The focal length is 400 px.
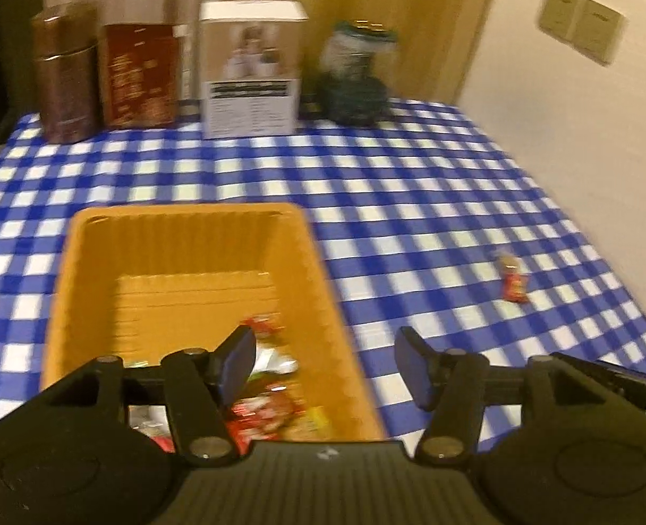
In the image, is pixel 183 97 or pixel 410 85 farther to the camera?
pixel 410 85

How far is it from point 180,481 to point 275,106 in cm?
54.0

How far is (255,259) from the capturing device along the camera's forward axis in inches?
15.05

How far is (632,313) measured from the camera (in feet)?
1.39

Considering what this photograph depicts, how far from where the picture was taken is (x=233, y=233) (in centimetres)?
36.1

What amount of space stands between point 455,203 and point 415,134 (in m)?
0.18

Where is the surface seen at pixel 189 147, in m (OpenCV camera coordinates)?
(-0.187, -0.157, 0.513)

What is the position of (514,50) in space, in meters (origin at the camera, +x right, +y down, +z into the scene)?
(0.354, -0.384, 0.591)

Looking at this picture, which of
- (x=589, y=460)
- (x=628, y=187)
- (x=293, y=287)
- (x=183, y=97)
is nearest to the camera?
(x=589, y=460)

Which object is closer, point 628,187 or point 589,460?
point 589,460

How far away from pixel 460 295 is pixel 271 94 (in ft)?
1.19

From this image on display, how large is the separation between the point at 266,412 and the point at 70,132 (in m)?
0.47

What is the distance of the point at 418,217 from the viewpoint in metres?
0.49

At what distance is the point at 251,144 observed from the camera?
0.54 m

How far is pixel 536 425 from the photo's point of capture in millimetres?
62

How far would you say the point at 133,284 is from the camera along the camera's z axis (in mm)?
345

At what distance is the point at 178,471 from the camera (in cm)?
5.6

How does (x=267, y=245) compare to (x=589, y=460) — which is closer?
(x=589, y=460)

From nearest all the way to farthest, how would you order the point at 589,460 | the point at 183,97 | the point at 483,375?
the point at 589,460 < the point at 483,375 < the point at 183,97

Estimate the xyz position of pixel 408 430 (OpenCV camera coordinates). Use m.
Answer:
(0.068, 0.136, 0.294)

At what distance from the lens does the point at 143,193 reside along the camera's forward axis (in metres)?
0.43

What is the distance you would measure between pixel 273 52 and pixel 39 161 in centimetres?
35.9

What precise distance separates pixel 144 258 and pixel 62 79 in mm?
310
